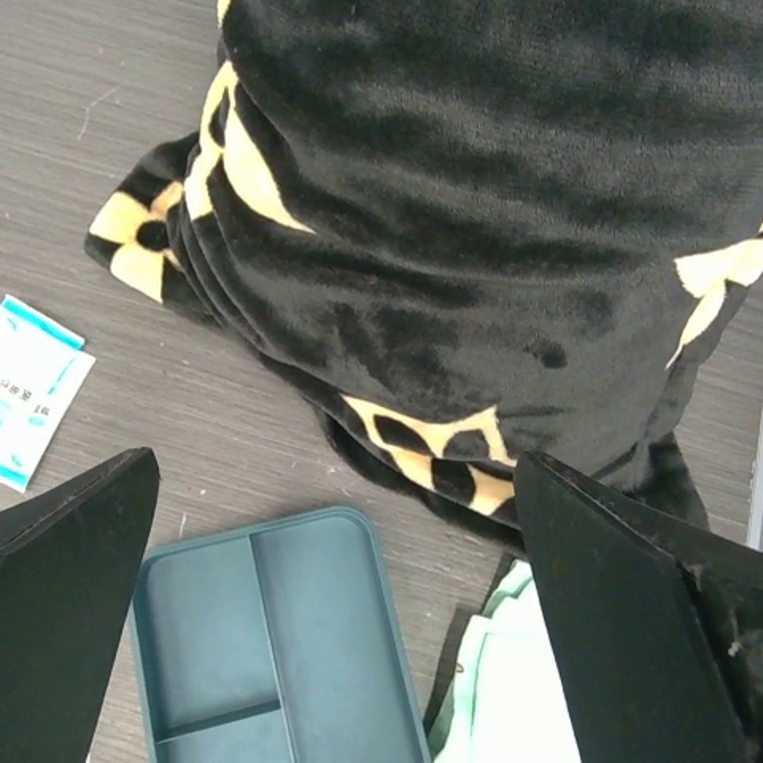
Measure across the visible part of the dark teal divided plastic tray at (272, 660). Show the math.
Real size: about 15.7 cm
Edge pixels: (140, 689), (397, 631)
Size in the image = sqrt((397 - 140)^2 + (689 - 631)^2) = 263 px
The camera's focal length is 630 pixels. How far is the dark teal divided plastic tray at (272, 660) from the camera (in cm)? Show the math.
Depth = focal length * real size / size in the image = 630 * 15.7 / 263 = 37.6 cm
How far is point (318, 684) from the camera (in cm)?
39.1
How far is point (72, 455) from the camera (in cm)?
41.5
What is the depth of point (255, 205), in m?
0.327
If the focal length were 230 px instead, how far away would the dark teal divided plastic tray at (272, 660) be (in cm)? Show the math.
Depth = focal length * real size / size in the image = 230 * 15.7 / 263 = 13.7 cm
